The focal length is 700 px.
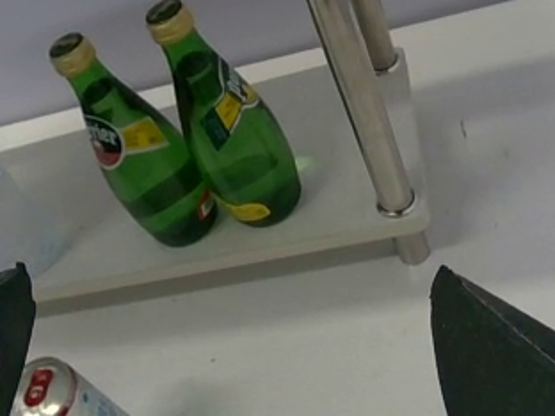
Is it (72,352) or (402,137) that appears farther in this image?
(72,352)

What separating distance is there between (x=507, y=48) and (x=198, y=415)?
1.431 feet

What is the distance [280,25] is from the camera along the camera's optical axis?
764 millimetres

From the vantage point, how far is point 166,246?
564 millimetres

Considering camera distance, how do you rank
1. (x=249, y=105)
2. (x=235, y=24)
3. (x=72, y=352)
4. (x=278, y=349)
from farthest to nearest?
(x=235, y=24), (x=72, y=352), (x=278, y=349), (x=249, y=105)

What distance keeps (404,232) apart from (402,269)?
0.053m

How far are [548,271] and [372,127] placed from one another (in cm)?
17.8

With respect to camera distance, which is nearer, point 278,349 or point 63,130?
point 278,349

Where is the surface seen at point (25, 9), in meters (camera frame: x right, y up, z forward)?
(-0.282, 0.222, 0.770)

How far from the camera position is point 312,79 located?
2.083 ft

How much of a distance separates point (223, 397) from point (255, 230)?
5.11 inches

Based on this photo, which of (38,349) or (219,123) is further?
(38,349)

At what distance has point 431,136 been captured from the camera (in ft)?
2.064

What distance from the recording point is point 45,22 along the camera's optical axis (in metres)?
0.781

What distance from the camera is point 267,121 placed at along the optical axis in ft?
1.602

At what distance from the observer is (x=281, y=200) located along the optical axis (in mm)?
521

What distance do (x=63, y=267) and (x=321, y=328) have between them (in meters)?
0.225

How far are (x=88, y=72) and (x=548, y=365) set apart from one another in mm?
404

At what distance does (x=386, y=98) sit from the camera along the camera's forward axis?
587 millimetres

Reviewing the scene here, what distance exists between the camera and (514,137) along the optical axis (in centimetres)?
59.5

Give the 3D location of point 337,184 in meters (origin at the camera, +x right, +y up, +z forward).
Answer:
(0.045, 0.019, 0.543)

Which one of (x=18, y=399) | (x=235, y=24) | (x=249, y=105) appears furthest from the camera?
(x=235, y=24)

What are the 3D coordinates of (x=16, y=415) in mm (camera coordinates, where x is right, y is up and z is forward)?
(-159, -126, 419)
